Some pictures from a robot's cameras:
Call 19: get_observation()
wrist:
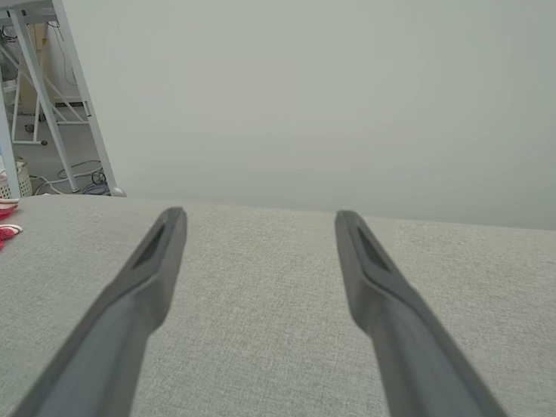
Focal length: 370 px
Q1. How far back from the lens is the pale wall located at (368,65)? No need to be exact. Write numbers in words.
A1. Fifty-eight centimetres

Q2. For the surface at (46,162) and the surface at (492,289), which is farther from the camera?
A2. The surface at (46,162)

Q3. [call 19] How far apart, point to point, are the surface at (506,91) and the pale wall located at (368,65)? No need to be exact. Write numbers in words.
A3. Twenty centimetres

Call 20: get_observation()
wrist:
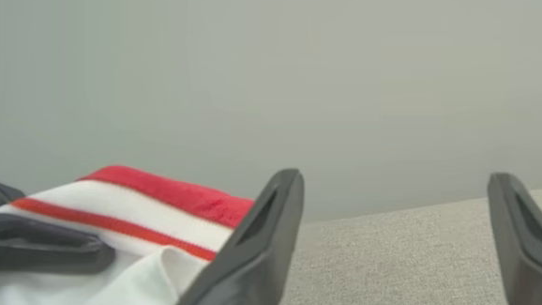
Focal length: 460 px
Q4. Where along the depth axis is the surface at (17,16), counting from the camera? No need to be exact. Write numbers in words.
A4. Sixty-five centimetres

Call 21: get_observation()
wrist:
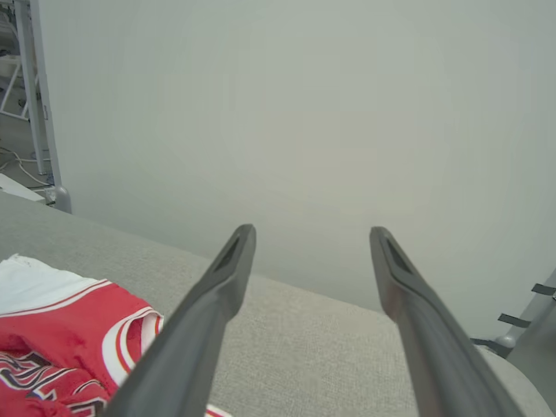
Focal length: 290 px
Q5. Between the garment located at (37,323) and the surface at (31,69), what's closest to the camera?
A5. The garment located at (37,323)

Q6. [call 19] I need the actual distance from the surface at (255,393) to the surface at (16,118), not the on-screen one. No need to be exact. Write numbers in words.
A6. Two hundred eighty-two centimetres

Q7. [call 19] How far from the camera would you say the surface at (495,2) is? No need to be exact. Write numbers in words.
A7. Forty-nine centimetres

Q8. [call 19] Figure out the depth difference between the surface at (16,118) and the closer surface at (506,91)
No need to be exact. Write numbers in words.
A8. One hundred seventy-eight centimetres

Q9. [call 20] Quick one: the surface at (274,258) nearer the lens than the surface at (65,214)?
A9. Yes

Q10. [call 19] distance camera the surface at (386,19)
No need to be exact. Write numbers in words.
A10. Fifty-four centimetres

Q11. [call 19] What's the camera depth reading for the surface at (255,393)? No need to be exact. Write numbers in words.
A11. Twenty-five centimetres

